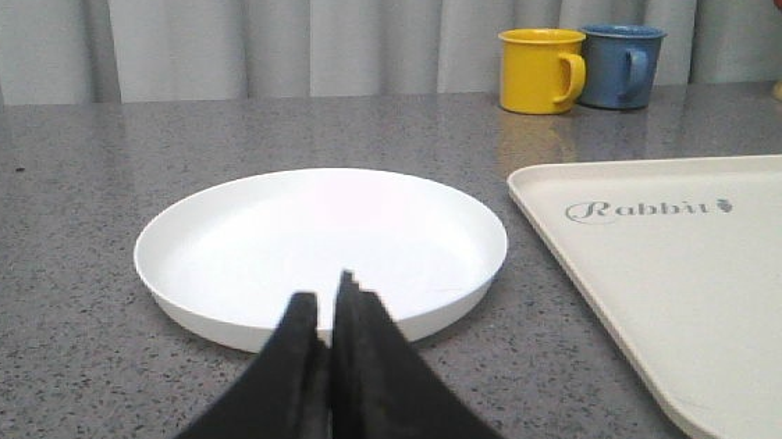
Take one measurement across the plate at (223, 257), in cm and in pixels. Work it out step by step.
True size ≈ 17.6 cm
Opposite edges: (137, 270), (505, 244)
Size in the image = √((505 - 137)² + (270 - 244)²) = 369 px
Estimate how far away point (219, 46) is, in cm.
69.6
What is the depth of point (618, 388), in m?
0.26
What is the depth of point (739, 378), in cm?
25.3
